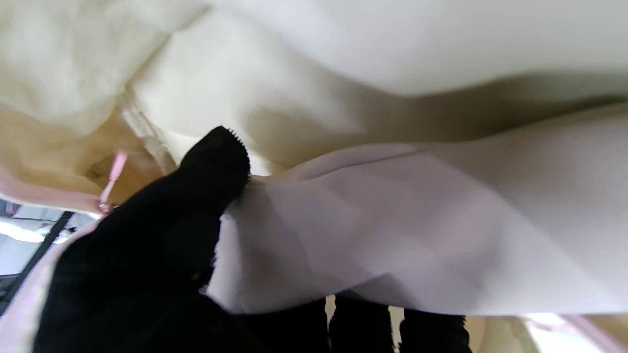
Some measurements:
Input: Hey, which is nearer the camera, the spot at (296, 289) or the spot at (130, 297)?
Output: spot at (130, 297)
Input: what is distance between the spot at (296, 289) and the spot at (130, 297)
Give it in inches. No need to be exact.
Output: 2
